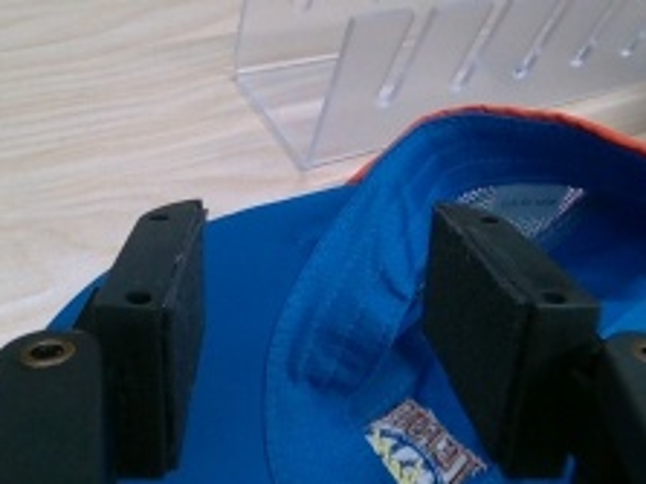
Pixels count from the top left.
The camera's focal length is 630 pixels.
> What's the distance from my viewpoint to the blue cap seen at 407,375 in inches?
7.5 in
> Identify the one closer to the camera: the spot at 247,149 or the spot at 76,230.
the spot at 76,230
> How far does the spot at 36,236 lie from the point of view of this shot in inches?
7.9 in
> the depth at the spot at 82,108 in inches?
9.6 in
